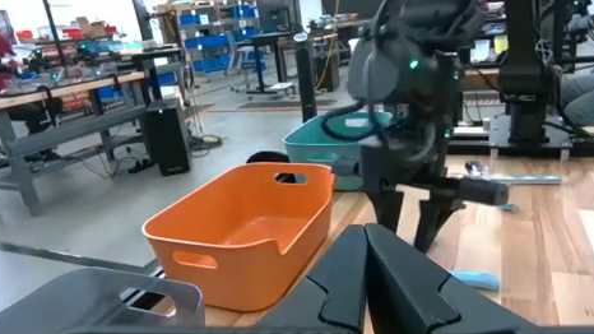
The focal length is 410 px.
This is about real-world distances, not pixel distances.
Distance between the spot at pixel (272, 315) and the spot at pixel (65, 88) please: 360 cm
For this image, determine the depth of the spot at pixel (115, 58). 387 cm
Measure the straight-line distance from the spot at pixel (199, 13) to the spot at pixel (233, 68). 86 cm
